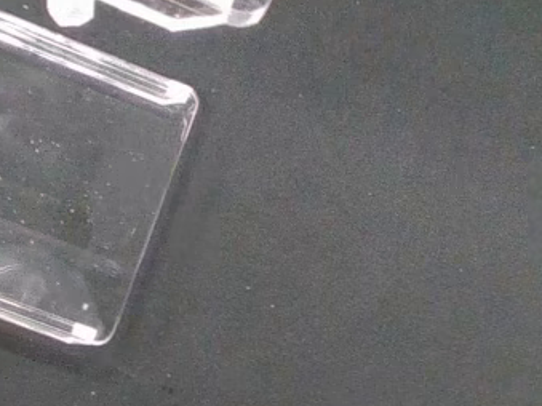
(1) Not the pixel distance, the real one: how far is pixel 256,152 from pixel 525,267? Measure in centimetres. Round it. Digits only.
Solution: 10
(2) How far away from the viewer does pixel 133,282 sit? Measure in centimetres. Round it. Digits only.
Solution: 31
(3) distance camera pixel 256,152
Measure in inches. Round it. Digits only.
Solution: 13
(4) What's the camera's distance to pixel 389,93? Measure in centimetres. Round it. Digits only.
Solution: 36
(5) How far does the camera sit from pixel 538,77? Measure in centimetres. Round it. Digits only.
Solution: 38
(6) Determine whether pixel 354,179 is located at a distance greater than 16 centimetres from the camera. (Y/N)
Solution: Y
